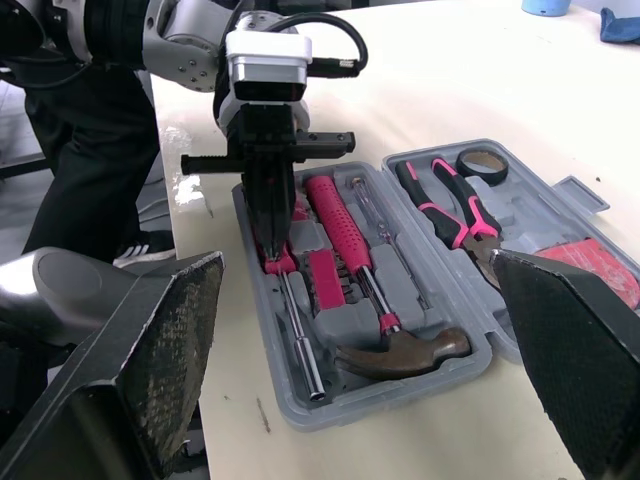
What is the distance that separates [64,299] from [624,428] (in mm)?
392

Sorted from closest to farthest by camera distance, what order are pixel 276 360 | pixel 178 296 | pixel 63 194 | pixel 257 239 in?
pixel 178 296
pixel 276 360
pixel 257 239
pixel 63 194

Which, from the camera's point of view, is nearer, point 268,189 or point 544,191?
point 268,189

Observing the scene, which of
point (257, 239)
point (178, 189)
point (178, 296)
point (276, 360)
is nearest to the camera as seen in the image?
point (178, 296)

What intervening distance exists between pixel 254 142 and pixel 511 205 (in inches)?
8.30

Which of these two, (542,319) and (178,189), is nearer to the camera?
(542,319)

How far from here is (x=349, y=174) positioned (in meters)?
0.320

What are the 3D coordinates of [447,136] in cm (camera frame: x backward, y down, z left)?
(-40.7, -10.8, -13.3)

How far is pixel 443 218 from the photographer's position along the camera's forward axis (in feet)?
0.933

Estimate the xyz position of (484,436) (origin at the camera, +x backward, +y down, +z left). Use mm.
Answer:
(-205, 104, -88)

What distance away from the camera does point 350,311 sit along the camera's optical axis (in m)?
0.232

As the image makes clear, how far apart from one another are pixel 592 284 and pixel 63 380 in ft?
0.290

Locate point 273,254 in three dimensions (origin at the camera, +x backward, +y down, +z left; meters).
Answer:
(-0.247, 0.009, 0.029)

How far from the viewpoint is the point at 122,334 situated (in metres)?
0.060

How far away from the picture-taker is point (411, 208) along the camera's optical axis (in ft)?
0.947

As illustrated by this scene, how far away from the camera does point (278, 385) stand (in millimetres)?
201

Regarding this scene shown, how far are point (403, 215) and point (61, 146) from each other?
2.917 feet

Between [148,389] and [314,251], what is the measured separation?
8.10 inches

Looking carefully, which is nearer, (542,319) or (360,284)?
(542,319)

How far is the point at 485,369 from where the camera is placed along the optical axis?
208 mm

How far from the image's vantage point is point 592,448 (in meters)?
0.065

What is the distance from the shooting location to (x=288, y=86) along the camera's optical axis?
0.204 metres

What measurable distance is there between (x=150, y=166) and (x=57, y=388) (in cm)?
90.4
